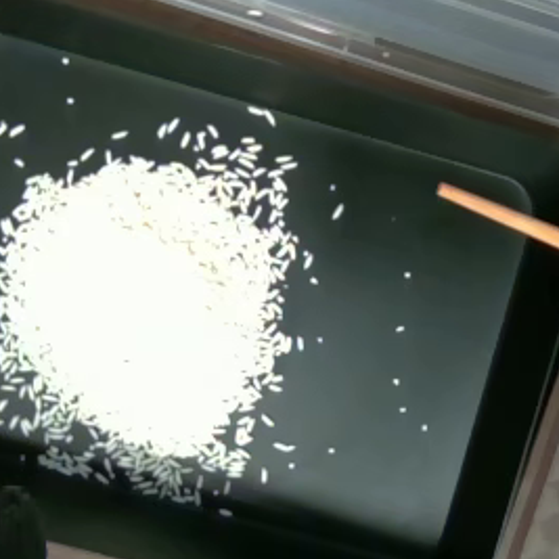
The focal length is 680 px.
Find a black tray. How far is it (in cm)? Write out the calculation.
Pixel: (359, 539)
Opposite edges: (110, 553), (241, 53)
Size in pixels = √((241 − 110)² + (553 − 53)²) = 517 px
Physical size ≈ 19.8 cm
Distance from the camera = focal length × physical size ÷ size in pixels = 680 × 19.8 ÷ 517 = 26.0 cm
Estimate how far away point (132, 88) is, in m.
0.272
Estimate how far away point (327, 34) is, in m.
0.272
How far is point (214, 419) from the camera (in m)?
0.277
